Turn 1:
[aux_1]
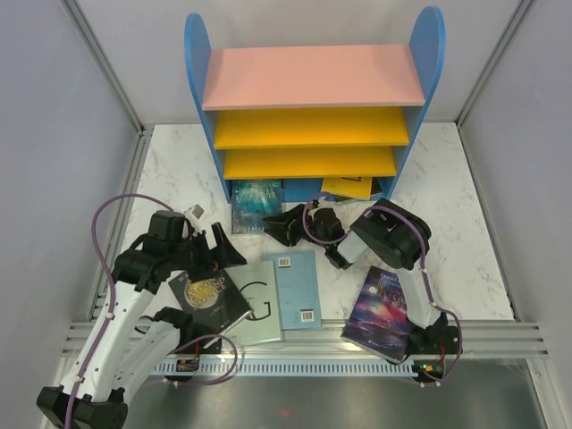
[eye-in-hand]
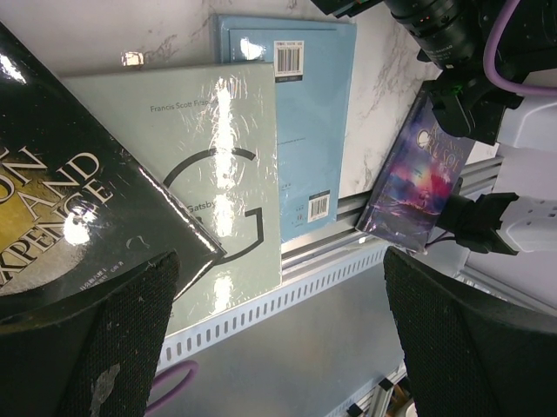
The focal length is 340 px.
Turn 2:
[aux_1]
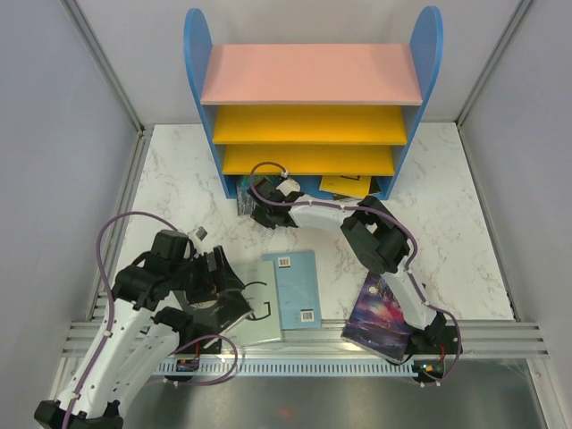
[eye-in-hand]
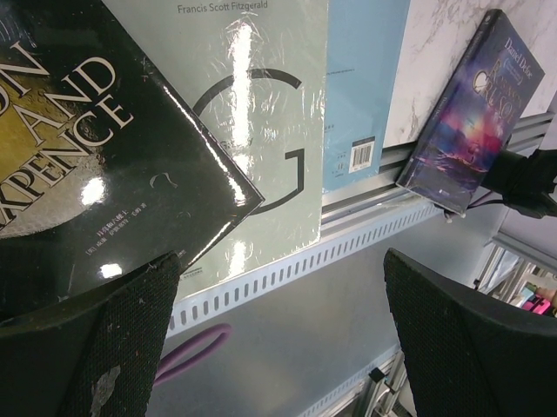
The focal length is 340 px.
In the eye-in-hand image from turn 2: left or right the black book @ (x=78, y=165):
Left.
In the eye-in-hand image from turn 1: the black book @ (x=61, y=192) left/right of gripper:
Left.
